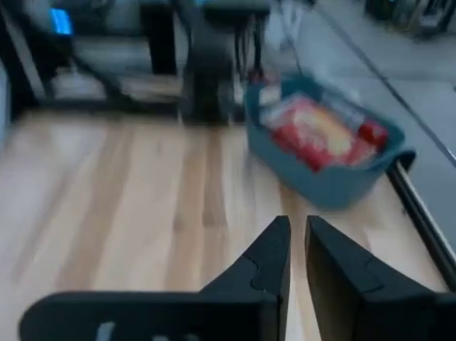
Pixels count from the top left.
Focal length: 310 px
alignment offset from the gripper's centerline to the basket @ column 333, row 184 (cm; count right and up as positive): [+9.1, -13.2]
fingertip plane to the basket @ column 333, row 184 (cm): 37.2
